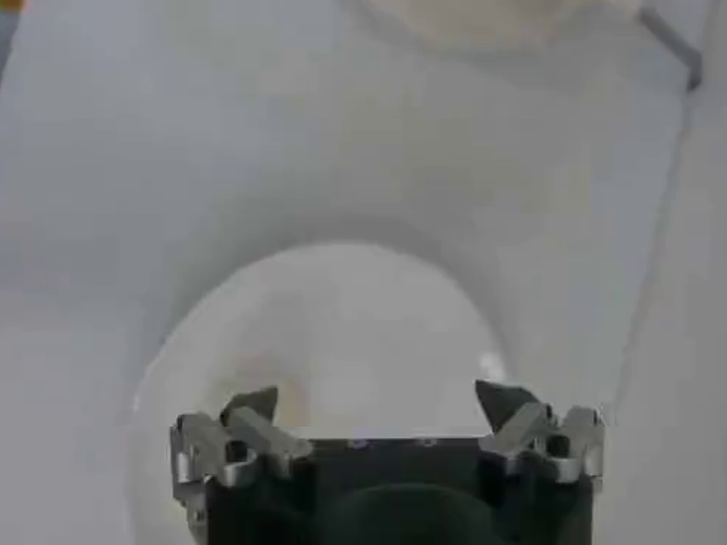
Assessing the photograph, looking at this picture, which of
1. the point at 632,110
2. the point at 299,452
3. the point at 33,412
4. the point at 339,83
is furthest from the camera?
the point at 632,110

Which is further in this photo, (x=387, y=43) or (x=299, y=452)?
(x=387, y=43)

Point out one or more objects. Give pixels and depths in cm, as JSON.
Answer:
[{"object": "plate", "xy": [339, 341], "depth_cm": 38.1}]

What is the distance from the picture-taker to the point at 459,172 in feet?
1.386

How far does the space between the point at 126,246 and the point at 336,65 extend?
0.207 metres

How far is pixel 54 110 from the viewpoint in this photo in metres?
0.307

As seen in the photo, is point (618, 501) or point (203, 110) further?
point (618, 501)

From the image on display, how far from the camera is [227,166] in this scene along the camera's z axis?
0.349 m

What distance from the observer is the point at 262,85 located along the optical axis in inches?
14.00

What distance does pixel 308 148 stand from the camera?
37.1 centimetres

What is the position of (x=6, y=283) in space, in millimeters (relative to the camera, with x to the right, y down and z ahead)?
(-227, 7, 300)

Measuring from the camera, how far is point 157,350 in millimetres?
335

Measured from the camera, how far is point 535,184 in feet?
1.490

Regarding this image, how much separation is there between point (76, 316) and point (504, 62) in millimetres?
402

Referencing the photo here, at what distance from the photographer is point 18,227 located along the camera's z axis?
0.302 metres

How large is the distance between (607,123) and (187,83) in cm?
39.7

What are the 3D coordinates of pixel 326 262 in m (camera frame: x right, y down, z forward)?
(-0.028, -0.007, 0.363)

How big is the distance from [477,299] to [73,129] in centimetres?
33.8
